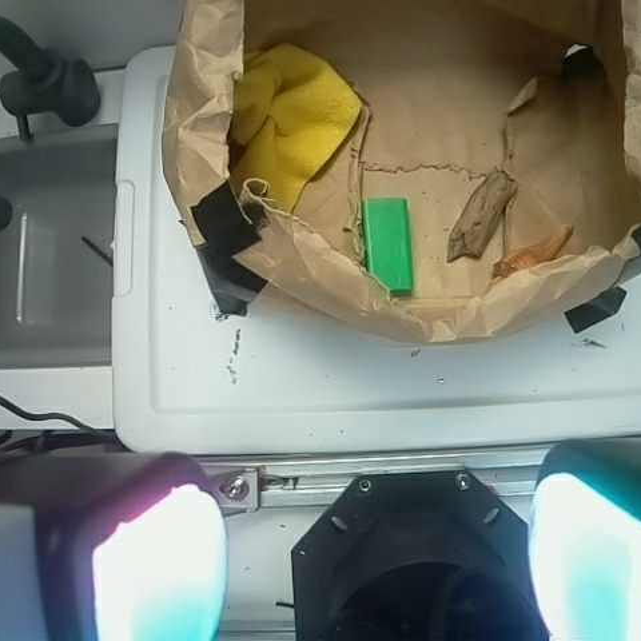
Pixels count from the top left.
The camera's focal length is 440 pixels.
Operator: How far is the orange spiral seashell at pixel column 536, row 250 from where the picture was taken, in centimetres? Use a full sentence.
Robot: From where the picture was taken, the orange spiral seashell at pixel column 536, row 250 is about 28.4 centimetres away.
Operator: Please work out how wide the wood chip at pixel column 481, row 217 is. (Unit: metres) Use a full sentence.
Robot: For the wood chip at pixel column 481, row 217, the width is 0.023 metres.
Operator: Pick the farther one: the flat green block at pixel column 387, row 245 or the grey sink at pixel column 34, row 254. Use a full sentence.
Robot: Comparing the grey sink at pixel column 34, row 254 and the flat green block at pixel column 387, row 245, the more distant object is the grey sink.
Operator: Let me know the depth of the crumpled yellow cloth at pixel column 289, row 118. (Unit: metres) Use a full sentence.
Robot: The crumpled yellow cloth at pixel column 289, row 118 has a depth from the camera of 0.279 metres.
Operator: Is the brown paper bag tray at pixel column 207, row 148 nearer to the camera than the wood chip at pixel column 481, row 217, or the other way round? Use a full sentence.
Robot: Between the wood chip at pixel column 481, row 217 and the brown paper bag tray at pixel column 207, row 148, the one closer to the camera is the brown paper bag tray.
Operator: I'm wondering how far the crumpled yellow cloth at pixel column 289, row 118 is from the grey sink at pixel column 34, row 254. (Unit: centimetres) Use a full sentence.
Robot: The distance of the grey sink at pixel column 34, row 254 from the crumpled yellow cloth at pixel column 289, row 118 is about 26.4 centimetres.
